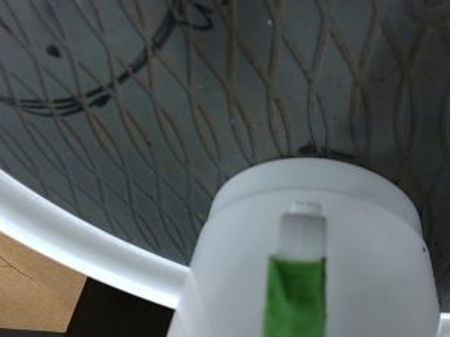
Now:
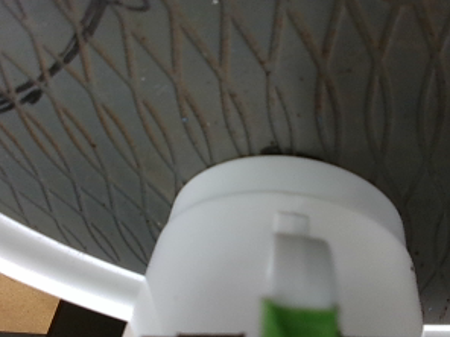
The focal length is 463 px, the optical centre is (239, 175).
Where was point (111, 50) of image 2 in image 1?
[175, 62]
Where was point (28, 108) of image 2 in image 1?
[95, 111]
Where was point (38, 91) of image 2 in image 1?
[106, 96]
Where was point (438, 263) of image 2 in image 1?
out of view
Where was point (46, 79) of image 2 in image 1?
[115, 86]
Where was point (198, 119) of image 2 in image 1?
[245, 121]
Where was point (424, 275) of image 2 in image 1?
[442, 265]
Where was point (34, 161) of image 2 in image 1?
[94, 158]
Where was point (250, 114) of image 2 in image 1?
[291, 117]
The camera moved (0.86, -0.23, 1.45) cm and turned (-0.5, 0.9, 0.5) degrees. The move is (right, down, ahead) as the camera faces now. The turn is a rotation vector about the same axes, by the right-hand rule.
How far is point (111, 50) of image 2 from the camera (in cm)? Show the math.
Same point in image 1: (175, 62)
Lens distortion: small
Without the rotation = (175, 62) rotated by (0.5, -0.9, -0.5) degrees = (166, 58)
Shift in x = 166 - 111 = 55 px
Pixels from centre = 166 - 239 = -73 px
Depth = (focal length × move right - pixels from centre × move ahead) / shift = (463 × 0.86 - (-73) × 1.45) / 55 = (398.18 - (-105.85)) / 55 = 504.03 / 55 = 9.2 cm
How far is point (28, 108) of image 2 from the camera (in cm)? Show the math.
Same point in image 1: (95, 111)
Lens distortion: small
Without the rotation = (95, 111) rotated by (0.5, -0.9, -0.5) degrees = (86, 108)
Shift in x = 86 - 28 = 58 px
Pixels from centre = 86 - 239 = -153 px
Depth = (focal length × move right - pixels from centre × move ahead) / shift = (463 × 0.86 - (-153) × 1.45) / 58 = (398.18 - (-221.85)) / 58 = 620.03 / 58 = 10.7 cm
